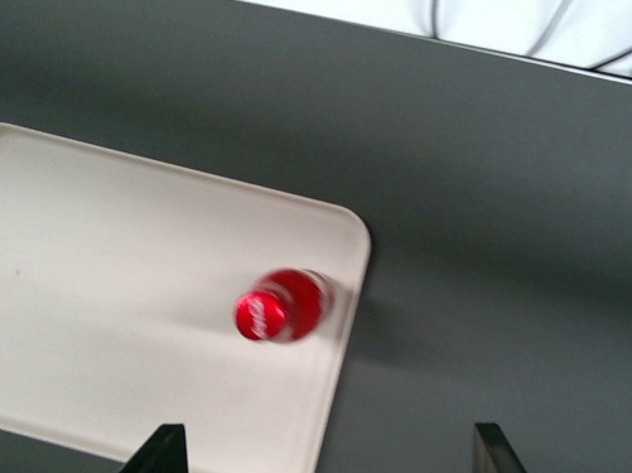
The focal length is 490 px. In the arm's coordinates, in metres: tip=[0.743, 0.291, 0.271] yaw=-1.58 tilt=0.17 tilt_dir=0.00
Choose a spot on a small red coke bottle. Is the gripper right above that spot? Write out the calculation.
Small red coke bottle: at (289, 302)
Going straight down, the gripper lands at: (347, 337)
Error right in the picture ~ -0.029 m
Error up in the picture ~ 0.037 m
Picture right, in the arm's axes = (cos(yaw), sin(yaw)) = (cos(-1.58), sin(-1.58)) = (-0.009, -1.000)
Picture up, in the arm's axes = (-sin(yaw), cos(yaw)) = (1.000, -0.009)
Move = error right * picture right + error up * picture up = -0.029 * (-0.009, -1.000) + 0.037 * (1.000, -0.009) = (0.037, 0.029) m
New position = tip + move = (0.743, 0.291) + (0.037, 0.029) = (0.780, 0.320) m
Distance to move = sqrt(0.037**2 + 0.029**2) = 0.047 m
Lined up (within 0.02 m)? 0.047 >= 0.02, so no
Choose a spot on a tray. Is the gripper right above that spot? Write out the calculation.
Tray: at (101, 264)
Going straight down, the gripper lands at: (347, 337)
Error right in the picture ~ -0.223 m
Error up in the picture ~ 0.069 m
Picture right, in the arm's axes = (cos(yaw), sin(yaw)) = (cos(-1.58), sin(-1.58)) = (-0.009, -1.000)
Picture up, in the arm's axes = (-sin(yaw), cos(yaw)) = (1.000, -0.009)
Move = error right * picture right + error up * picture up = -0.223 * (-0.009, -1.000) + 0.069 * (1.000, -0.009) = (0.071, 0.222) m
New position = tip + move = (0.743, 0.291) + (0.071, 0.222) = (0.814, 0.513) m
Distance to move = sqrt(0.071**2 + 0.222**2) = 0.233 m
Lined up (within 0.02 m)? 0.233 >= 0.02, so no
